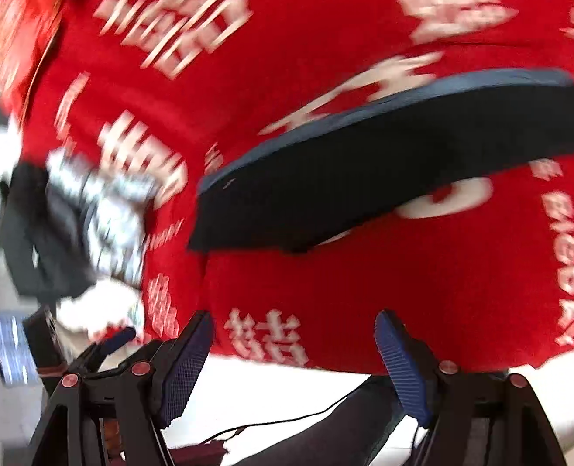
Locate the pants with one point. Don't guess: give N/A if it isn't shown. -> (388, 165)
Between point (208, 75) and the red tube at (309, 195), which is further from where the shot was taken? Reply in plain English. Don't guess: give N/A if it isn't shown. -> N/A
